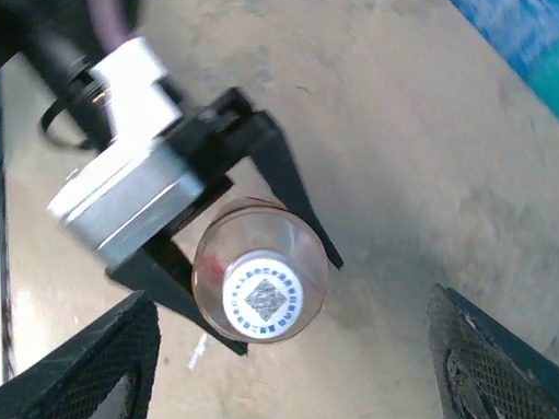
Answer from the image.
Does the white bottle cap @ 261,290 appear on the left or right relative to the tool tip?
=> Left
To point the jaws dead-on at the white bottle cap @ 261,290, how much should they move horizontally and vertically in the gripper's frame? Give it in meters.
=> Left: 0.011 metres, down: 0.039 metres
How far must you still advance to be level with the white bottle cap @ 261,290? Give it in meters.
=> 0.047 metres
